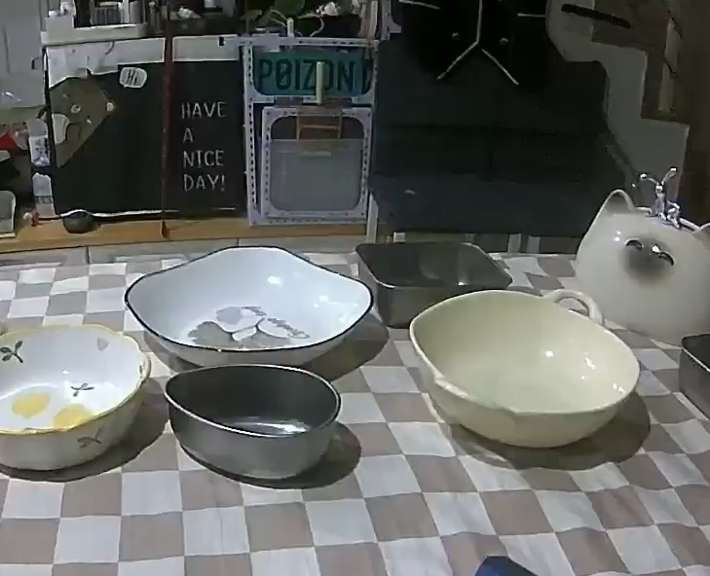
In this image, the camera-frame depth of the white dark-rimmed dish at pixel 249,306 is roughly 27.3 inches.
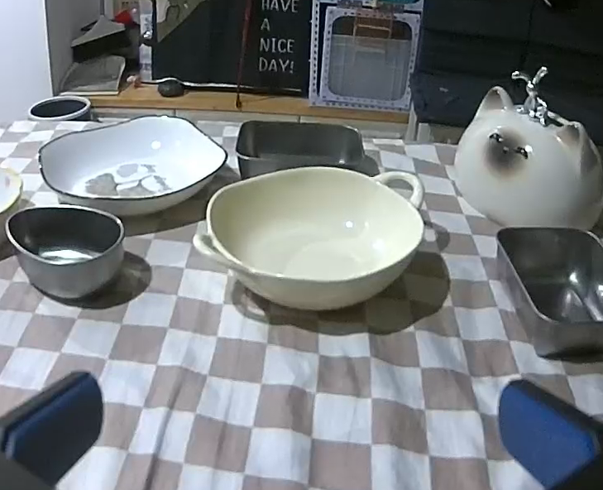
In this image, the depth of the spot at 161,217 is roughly 22.8 inches.
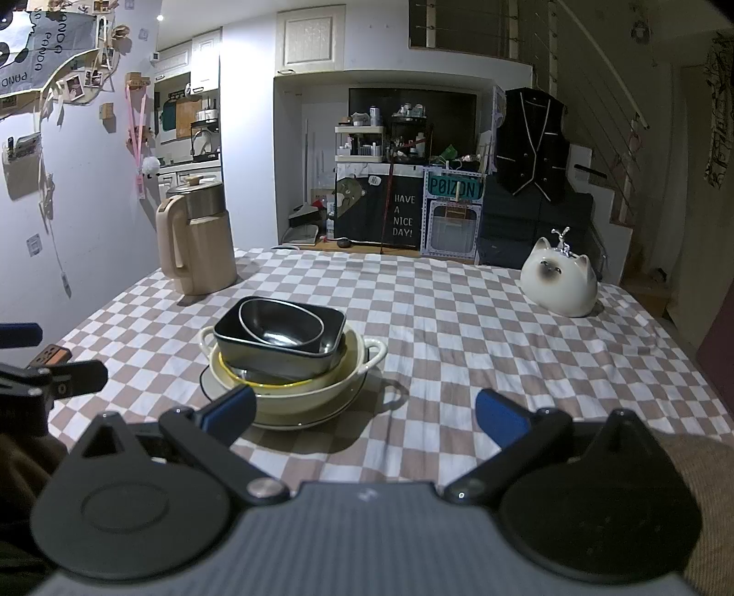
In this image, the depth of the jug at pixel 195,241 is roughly 23.7 inches.
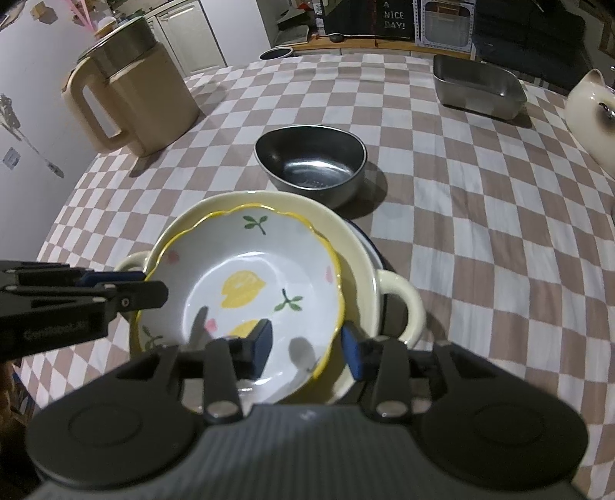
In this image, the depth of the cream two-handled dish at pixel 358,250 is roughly 6.5 inches.
